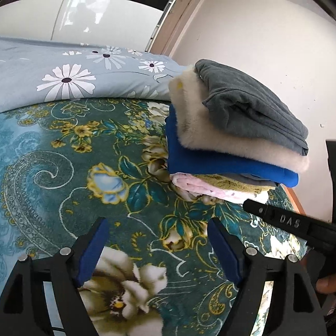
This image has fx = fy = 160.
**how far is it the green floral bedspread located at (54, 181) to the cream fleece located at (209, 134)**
Around 26.3 centimeters.

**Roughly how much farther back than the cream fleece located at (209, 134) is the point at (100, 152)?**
Around 10.2 centimeters.

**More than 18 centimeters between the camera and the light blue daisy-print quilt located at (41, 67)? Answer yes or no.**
Yes.

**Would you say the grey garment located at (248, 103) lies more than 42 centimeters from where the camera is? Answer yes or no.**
No.

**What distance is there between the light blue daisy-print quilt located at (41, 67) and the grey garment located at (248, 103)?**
Around 65.2 centimeters.

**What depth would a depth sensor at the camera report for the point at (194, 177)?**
Around 31.7 centimeters.

